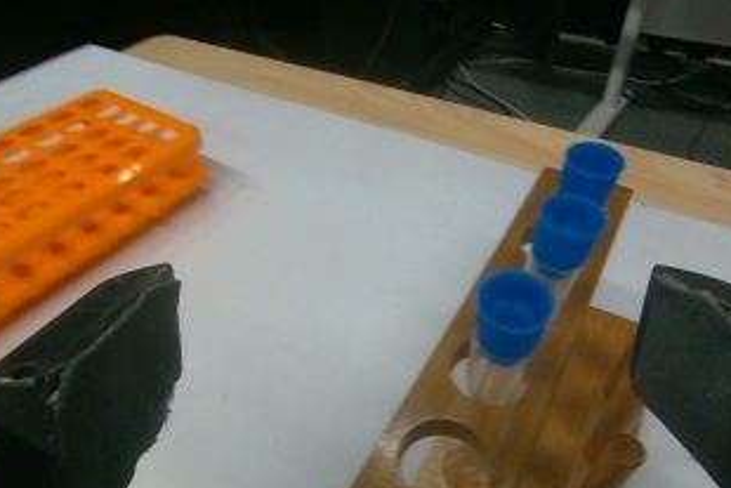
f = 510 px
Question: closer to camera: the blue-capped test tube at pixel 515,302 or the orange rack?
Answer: The blue-capped test tube.

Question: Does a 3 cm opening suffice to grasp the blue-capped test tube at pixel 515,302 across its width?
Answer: Yes.

